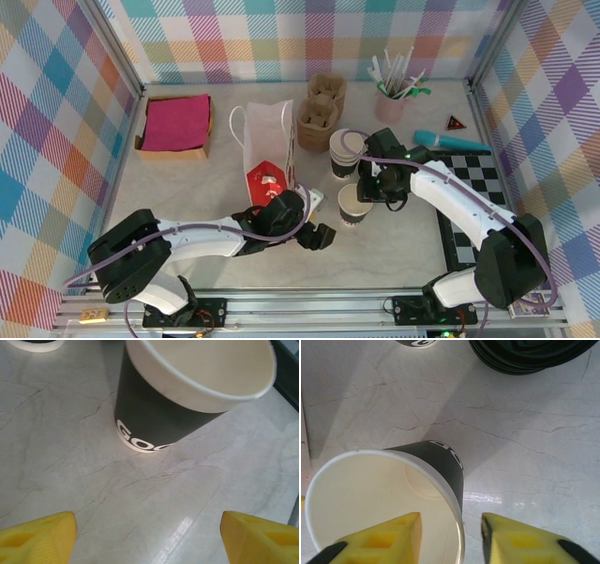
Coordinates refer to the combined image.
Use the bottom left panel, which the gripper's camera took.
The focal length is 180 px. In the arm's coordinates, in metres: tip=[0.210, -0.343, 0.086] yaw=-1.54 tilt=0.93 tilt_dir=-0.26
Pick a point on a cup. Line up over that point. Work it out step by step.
Cup: at (187, 391)
Where the gripper would land: (120, 526)
Gap right in the image ≈ 0.004 m
Gap up in the image ≈ 0.051 m
Image right, in the arm's axes = (cos(yaw), sin(yaw)) = (cos(-1.54), sin(-1.54)) = (0.031, -1.000)
Image up, in the arm's axes = (-sin(yaw), cos(yaw)) = (1.000, 0.031)
Move = gap right * image right + gap up * image up = 0.004 * (0.031, -1.000) + 0.051 * (1.000, 0.031) = (0.051, -0.002) m
New position = tip + move = (0.210, -0.343) + (0.051, -0.002) = (0.261, -0.345) m
Length of the move = sqrt(0.051^2 + (-0.002)^2) = 0.051 m
Lined up already (within 0.02 m)? 0.051 >= 0.02, so no
